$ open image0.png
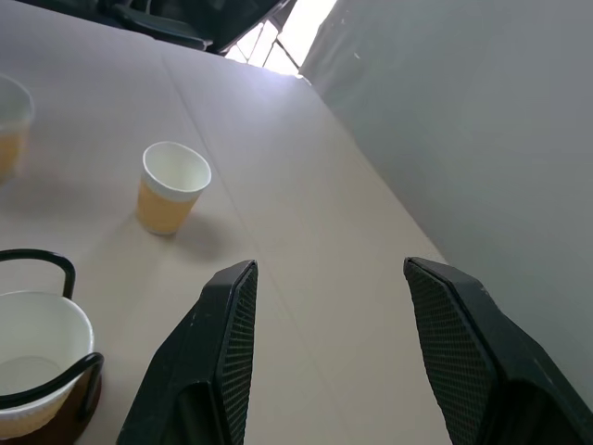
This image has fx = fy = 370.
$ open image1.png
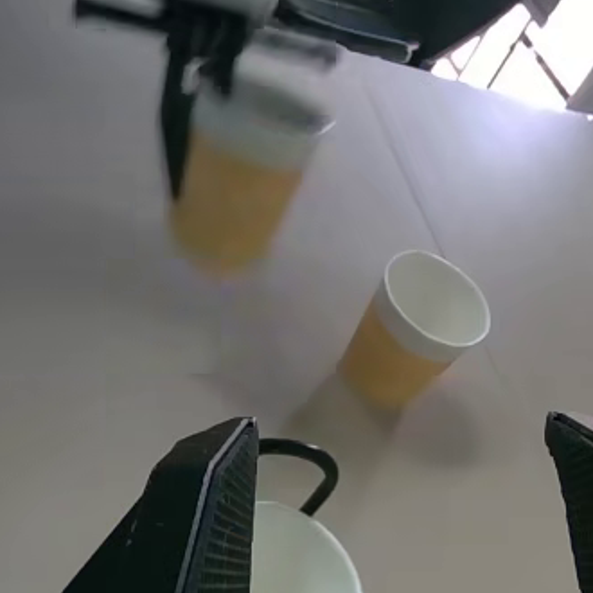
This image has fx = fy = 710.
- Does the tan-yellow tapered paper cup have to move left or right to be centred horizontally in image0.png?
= right
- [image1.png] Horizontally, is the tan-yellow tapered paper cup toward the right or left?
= right
